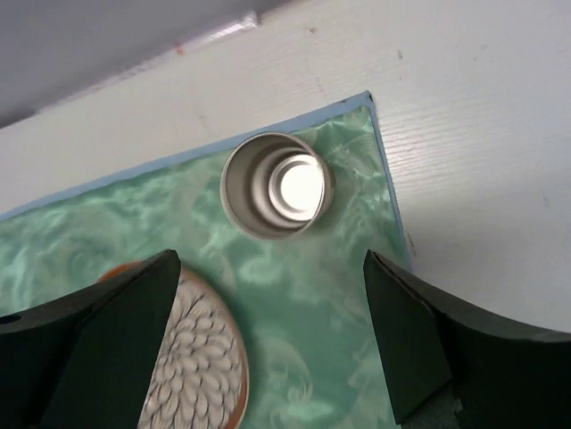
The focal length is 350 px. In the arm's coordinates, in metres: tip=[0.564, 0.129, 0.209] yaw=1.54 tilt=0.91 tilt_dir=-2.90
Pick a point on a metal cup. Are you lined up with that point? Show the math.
Metal cup: pixel (277, 185)
Going straight down, the gripper lands at: (342, 233)
Gap right in the image ≈ -0.061 m
Gap up in the image ≈ 0.044 m
Image right, in the arm's axes = (cos(yaw), sin(yaw)) = (cos(1.54), sin(1.54)) = (0.031, 1.000)
Image up, in the arm's axes = (-sin(yaw), cos(yaw)) = (-1.000, 0.031)
Move = gap right × image right + gap up × image up = -0.061 × (0.031, 1.000) + 0.044 × (-1.000, 0.031) = (-0.046, -0.060) m
Target = tip + move = (0.564, 0.129) + (-0.046, -0.060) = (0.518, 0.069) m
Distance to move = √((-0.046)² + (-0.060)²) = 0.076 m
Lined up (within 0.02 m)? 0.076 ≥ 0.02, so no
